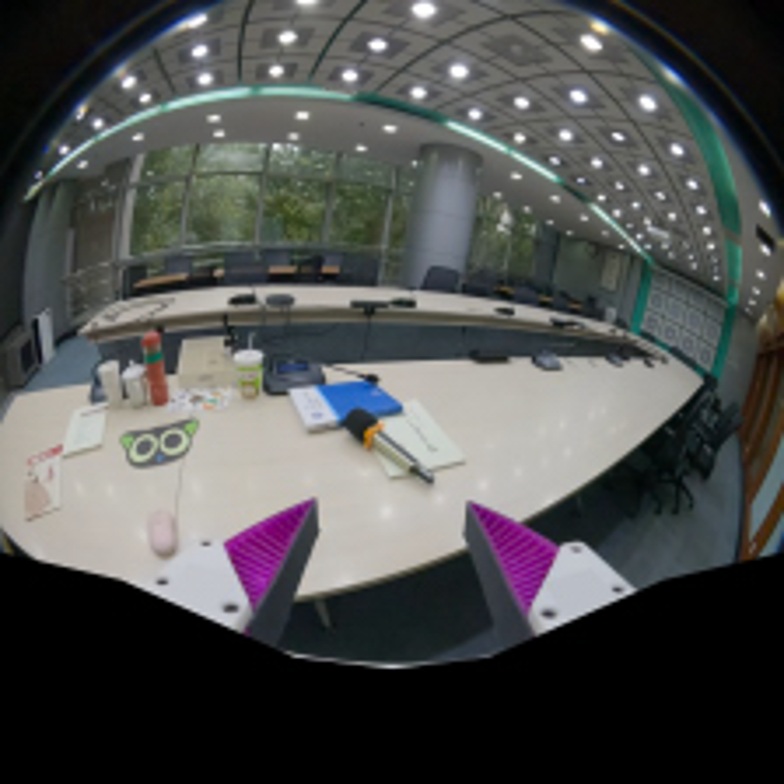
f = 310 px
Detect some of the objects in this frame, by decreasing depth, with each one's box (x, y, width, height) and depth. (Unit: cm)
black office chair: [462, 270, 38, 28], 441.8 cm
black office chair: [514, 287, 25, 21], 403.2 cm
black office chair: [420, 266, 38, 28], 375.4 cm
black office chair: [336, 256, 46, 31], 335.2 cm
black office chair: [164, 256, 28, 17], 326.2 cm
black office chair: [294, 256, 28, 28], 303.7 cm
white notebook: [374, 399, 92, 81], 83.3 cm
blue book: [290, 382, 112, 48], 82.7 cm
green and white cup: [234, 350, 28, 49], 78.8 cm
black and orange microphone: [343, 410, 91, 73], 72.7 cm
red bottle: [144, 332, 24, 74], 65.1 cm
white bottle: [122, 360, 25, 50], 65.0 cm
green owl eye mask: [119, 420, 81, 49], 55.9 cm
pink computer mouse: [147, 511, 31, 45], 36.4 cm

